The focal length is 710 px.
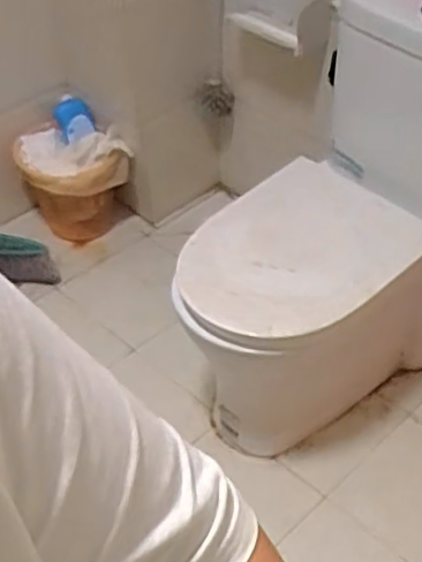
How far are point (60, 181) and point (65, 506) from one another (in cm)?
165.0

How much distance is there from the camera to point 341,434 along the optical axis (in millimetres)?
1547

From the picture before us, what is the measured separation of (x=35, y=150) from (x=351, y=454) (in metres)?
1.059

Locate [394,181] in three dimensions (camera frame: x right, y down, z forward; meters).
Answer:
(0.348, -0.184, 1.355)

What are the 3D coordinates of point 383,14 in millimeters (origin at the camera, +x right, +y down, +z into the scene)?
(286, -426, 1225)

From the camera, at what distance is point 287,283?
1273mm

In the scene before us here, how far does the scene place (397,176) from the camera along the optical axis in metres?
1.345

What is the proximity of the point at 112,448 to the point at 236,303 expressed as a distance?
38.09 inches

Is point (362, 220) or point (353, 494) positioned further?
point (353, 494)

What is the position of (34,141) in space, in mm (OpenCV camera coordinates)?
(-419, -324, 1890)

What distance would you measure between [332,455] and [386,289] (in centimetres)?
47.3

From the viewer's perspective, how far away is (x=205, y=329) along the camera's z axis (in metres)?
1.229

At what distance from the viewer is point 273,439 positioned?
153.5cm

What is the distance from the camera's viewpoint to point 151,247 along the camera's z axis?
2.076 m

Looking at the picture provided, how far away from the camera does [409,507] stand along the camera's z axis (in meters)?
1.415

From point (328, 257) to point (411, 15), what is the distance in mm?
401

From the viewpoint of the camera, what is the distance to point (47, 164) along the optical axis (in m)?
1.848

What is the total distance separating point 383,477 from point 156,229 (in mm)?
1012

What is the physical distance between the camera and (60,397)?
238mm
